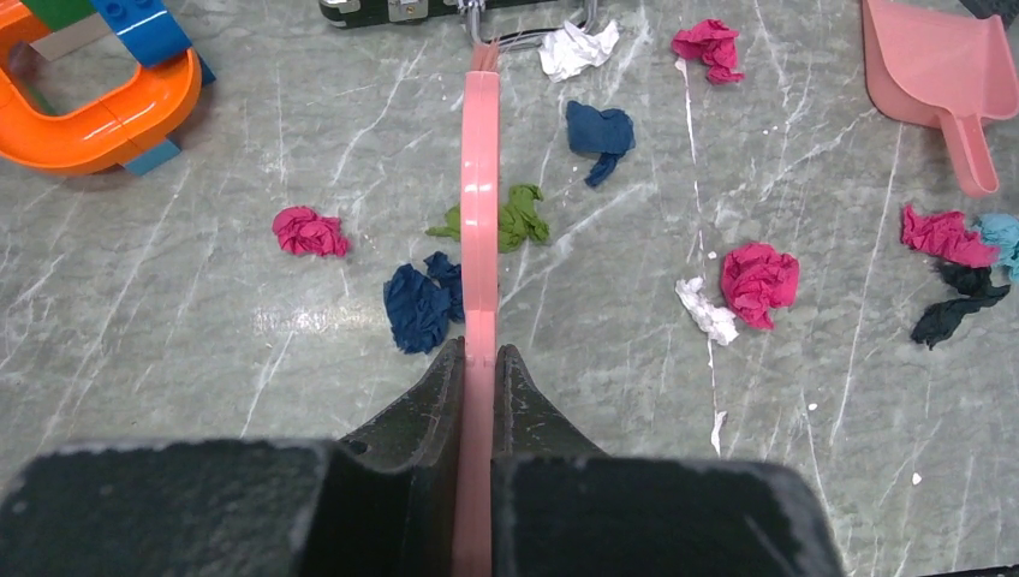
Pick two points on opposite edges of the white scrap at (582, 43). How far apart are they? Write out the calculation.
Physical span: about 6.5 cm
Endpoints: (541, 60), (616, 30)
Apparent span = sqrt((616 - 541)^2 + (60 - 30)^2) = 81 px
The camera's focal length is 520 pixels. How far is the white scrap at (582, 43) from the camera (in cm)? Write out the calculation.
Distance from the camera = focal length * physical span / apparent span = 520 * 6.5 / 81 = 41.7 cm
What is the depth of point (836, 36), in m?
0.461
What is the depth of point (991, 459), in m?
0.427
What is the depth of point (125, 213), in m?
0.337
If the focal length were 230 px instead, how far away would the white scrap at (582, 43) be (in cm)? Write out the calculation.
Distance from the camera = focal length * physical span / apparent span = 230 * 6.5 / 81 = 18.5 cm
